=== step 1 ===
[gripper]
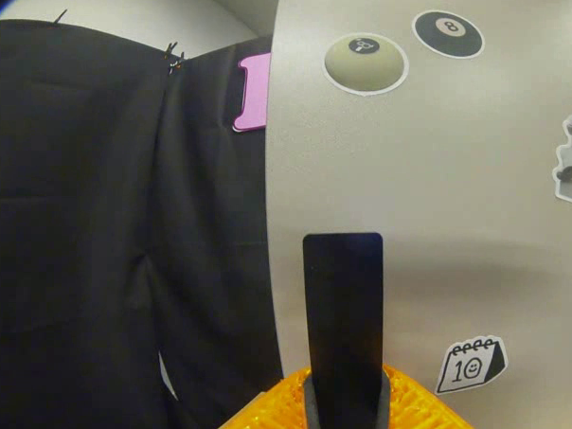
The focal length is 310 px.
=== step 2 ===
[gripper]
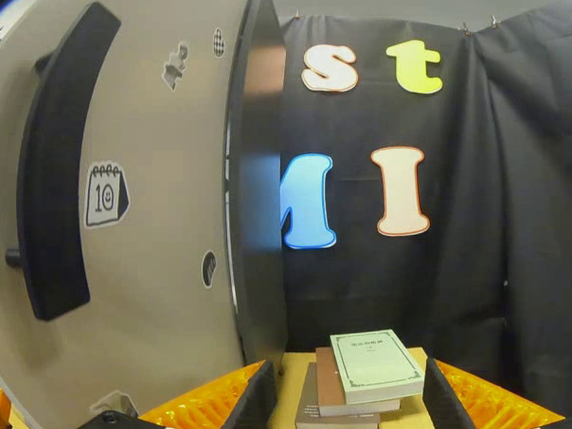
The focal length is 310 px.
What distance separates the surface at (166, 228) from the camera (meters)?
0.235 meters
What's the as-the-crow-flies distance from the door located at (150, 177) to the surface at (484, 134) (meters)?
0.903 meters
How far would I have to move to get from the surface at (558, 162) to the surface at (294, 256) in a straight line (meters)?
0.753 meters
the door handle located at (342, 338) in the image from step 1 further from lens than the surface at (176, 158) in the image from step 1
nope
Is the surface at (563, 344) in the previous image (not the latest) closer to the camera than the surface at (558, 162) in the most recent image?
yep
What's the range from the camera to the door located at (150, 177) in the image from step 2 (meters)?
0.212 meters
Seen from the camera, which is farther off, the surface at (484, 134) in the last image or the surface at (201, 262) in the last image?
the surface at (484, 134) in the last image
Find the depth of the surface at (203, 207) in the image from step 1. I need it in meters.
0.601 meters
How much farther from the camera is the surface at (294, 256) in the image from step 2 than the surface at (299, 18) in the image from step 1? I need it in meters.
0.623 meters
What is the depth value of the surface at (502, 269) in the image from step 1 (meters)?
0.128 meters
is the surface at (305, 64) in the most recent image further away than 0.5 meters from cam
yep
